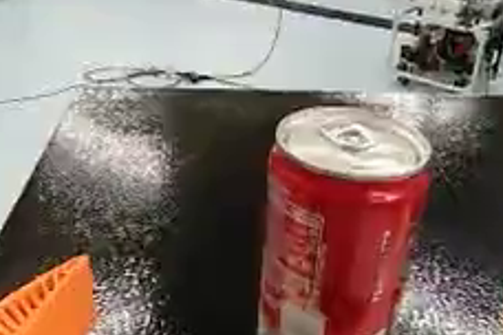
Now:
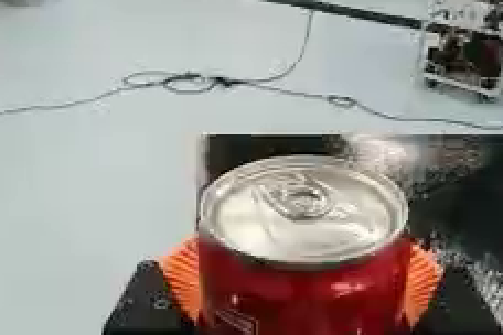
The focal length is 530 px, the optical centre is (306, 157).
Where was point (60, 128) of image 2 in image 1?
[13, 123]
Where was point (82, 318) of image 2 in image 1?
hidden
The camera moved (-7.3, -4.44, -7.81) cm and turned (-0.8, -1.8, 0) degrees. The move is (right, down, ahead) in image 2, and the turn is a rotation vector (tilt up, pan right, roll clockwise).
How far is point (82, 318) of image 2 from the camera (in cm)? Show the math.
Match in image 1: hidden, so can't triangulate
Depth ≈ 134.3 cm
